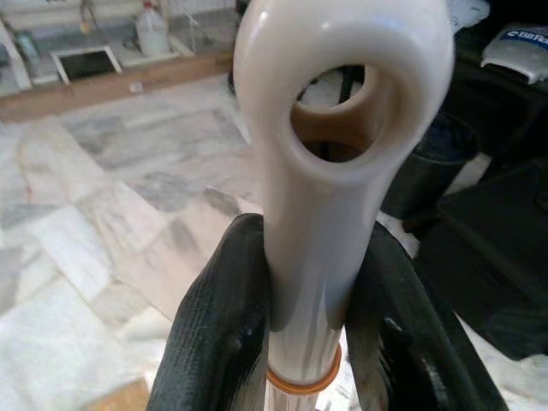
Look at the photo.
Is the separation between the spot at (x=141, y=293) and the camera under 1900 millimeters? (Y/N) Y.
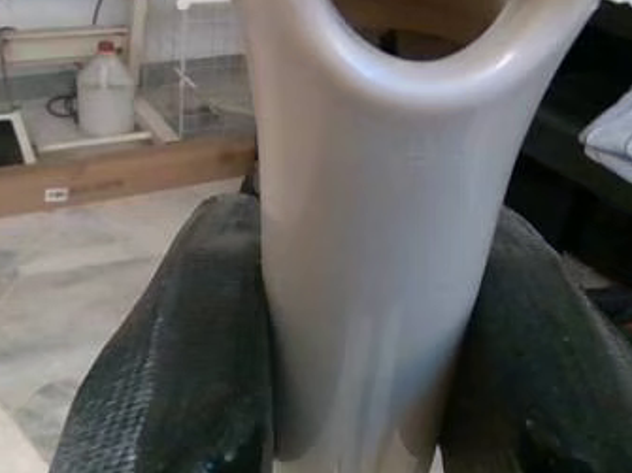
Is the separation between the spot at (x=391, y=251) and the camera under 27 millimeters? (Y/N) N.
